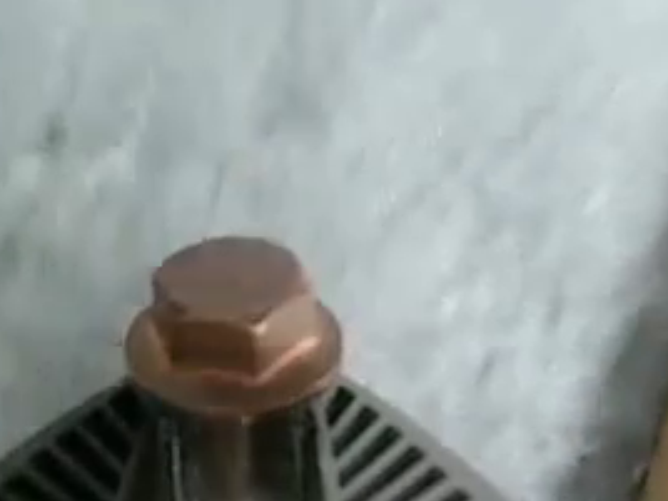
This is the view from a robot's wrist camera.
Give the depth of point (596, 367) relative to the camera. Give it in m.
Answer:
0.304 m or so.
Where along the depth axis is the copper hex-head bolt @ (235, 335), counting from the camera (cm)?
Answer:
Looks like 10.8 cm.
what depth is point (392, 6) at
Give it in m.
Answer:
0.265 m from the camera.
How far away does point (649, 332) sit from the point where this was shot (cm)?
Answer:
It's 31.8 cm away.
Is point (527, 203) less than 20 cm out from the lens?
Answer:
no
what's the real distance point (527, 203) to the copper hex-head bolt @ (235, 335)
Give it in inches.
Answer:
roughly 7.6 in
